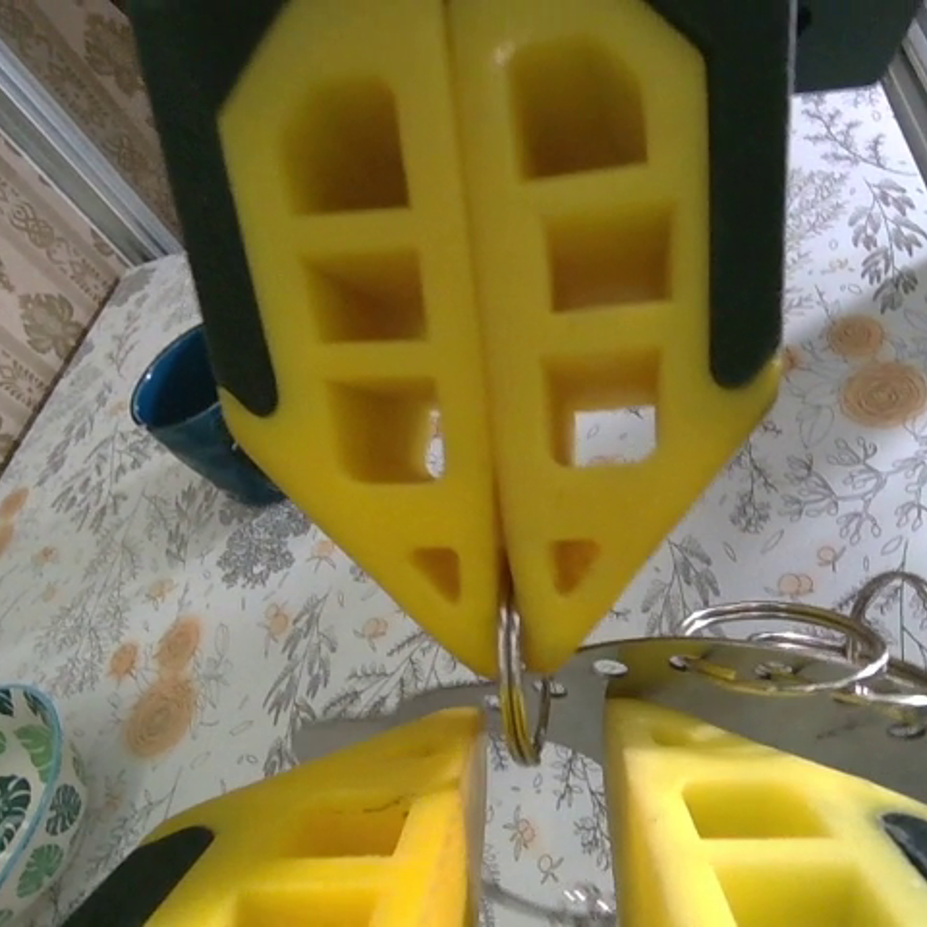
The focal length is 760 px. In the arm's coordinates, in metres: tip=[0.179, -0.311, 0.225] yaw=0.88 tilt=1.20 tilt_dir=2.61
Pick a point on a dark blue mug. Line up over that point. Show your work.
Dark blue mug: at (161, 400)
Spot straight below the gripper: (544, 740)
Offset right in the image ≈ -0.285 m
Offset up in the image ≈ 0.286 m
Image right, in the arm's axes = (cos(yaw), sin(yaw)) = (cos(0.88), sin(0.88)) = (0.637, 0.771)
Image up, in the arm's axes = (-sin(yaw), cos(yaw)) = (-0.771, 0.637)
Move = offset right × image right + offset up × image up = -0.285 × (0.637, 0.771) + 0.286 × (-0.771, 0.637) = (-0.402, -0.038) m
Target = tip + move = (0.179, -0.311) + (-0.402, -0.038) = (-0.223, -0.349) m
Distance to move = √((-0.402)² + (-0.038)²) = 0.404 m
Lined up before moving (within 0.02 m)? 0.404 ≥ 0.02, so no
